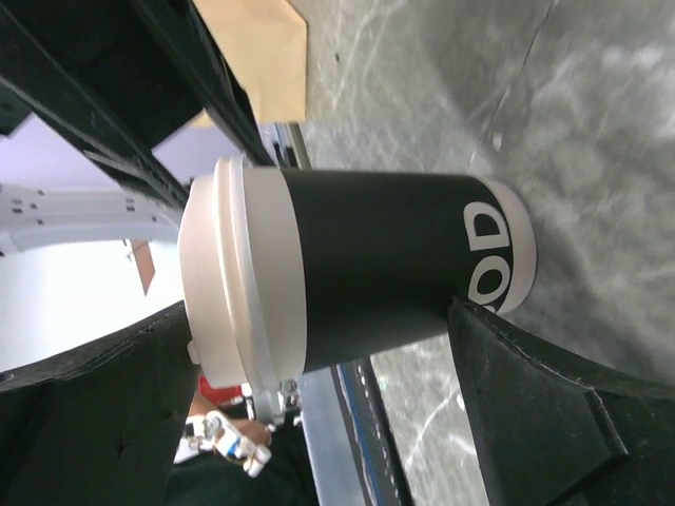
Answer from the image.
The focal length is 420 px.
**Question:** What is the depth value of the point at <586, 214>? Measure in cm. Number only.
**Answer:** 13.5

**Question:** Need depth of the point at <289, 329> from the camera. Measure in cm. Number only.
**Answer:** 12.4

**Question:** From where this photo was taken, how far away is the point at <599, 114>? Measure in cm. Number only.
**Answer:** 12.6

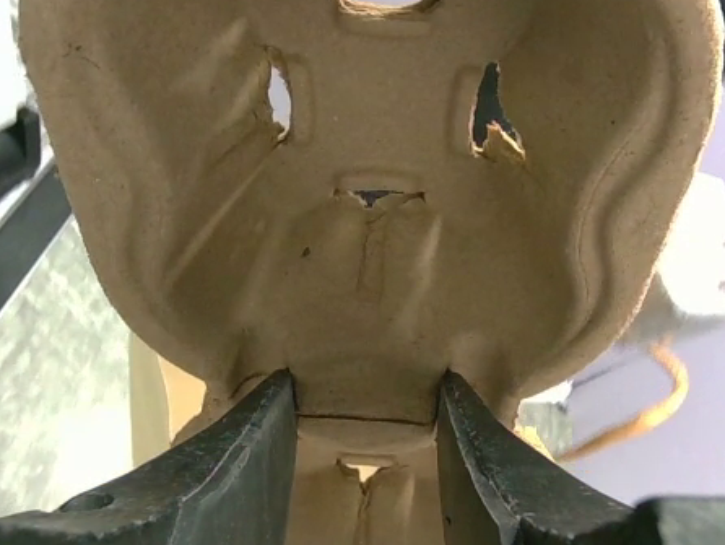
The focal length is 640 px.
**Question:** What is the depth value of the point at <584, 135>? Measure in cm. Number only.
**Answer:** 11.1

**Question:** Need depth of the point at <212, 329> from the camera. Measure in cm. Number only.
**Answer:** 14.0

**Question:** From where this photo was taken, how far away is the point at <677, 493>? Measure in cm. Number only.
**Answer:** 72.9

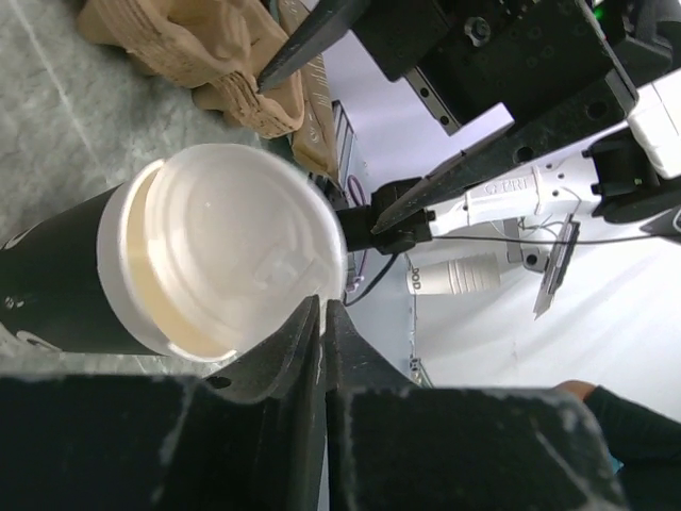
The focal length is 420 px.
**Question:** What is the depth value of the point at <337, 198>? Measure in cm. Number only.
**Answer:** 64.6

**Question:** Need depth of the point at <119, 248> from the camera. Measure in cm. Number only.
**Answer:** 14.1

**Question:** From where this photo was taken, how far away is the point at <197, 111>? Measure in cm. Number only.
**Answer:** 37.0

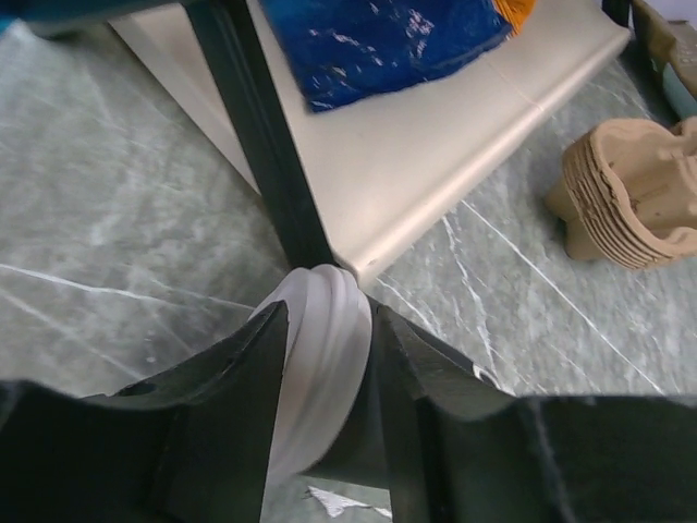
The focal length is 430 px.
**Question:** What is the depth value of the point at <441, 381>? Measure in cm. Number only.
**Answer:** 8.2

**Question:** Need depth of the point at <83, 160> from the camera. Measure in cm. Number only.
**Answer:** 22.5

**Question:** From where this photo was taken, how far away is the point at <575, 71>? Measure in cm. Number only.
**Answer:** 38.1

